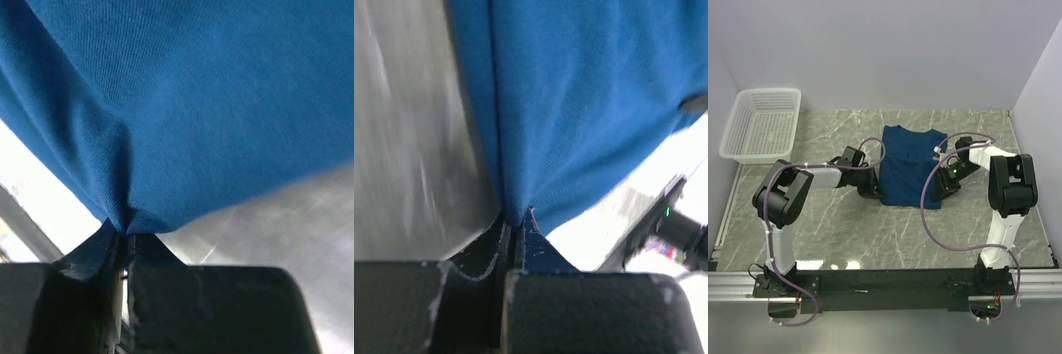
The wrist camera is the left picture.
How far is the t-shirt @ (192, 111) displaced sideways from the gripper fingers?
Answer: right: 2 centimeters
